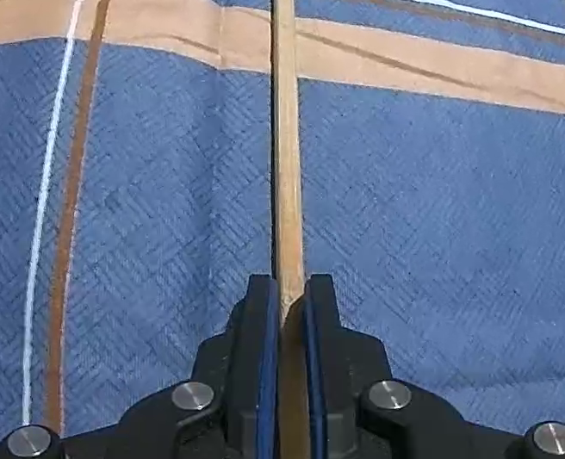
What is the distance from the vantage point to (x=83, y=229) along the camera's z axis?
128 mm

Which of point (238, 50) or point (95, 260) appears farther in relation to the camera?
point (238, 50)

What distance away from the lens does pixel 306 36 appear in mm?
165

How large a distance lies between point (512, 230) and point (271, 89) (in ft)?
0.288

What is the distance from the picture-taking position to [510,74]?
0.597 ft

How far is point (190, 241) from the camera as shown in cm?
13.4

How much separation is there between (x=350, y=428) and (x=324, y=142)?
0.094 m

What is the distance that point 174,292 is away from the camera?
12.9cm

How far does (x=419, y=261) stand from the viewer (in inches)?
5.79

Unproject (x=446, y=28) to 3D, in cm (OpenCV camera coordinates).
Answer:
(6.2, -7.4, 18.2)

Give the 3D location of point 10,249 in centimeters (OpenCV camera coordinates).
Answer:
(-6.8, 0.7, 12.1)

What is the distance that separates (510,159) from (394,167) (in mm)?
46

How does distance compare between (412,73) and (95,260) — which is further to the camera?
(412,73)

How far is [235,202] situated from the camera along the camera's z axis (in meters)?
0.140

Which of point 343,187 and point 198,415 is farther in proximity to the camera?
point 343,187

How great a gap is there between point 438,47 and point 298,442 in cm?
14.0

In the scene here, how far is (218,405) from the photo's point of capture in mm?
81
